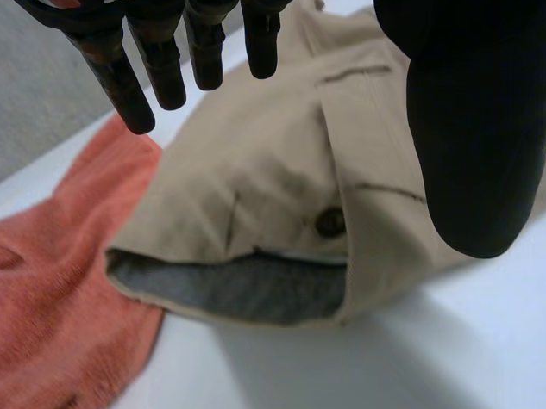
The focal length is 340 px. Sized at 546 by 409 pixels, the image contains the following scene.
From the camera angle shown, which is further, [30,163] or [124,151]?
[30,163]

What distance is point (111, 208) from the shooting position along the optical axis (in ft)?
1.015

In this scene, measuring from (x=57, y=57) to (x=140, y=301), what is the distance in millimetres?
579

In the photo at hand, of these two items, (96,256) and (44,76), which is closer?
(96,256)

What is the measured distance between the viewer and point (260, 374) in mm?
167

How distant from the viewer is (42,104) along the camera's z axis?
62.0 cm

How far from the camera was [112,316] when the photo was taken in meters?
0.227

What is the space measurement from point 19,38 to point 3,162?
22.4 centimetres

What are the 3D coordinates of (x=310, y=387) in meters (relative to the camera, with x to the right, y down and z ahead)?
(0.018, 0.085, 0.155)

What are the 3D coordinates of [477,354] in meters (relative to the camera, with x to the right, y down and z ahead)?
(0.089, 0.066, 0.146)

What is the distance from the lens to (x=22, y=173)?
621 mm

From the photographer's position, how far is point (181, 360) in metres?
0.188

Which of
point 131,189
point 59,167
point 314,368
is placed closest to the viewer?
point 314,368

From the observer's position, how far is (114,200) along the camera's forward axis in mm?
319

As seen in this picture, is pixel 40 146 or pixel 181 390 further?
pixel 40 146

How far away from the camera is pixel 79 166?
1.194 feet

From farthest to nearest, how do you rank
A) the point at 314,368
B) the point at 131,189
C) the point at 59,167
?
the point at 59,167, the point at 131,189, the point at 314,368

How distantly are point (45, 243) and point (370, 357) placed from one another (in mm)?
268

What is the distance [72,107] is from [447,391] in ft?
2.396

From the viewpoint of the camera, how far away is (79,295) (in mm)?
249

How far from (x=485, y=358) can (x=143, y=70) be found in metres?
0.713

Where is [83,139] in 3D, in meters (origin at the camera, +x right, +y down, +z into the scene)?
(-0.347, -0.118, 0.616)

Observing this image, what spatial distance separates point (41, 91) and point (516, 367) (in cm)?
75.5
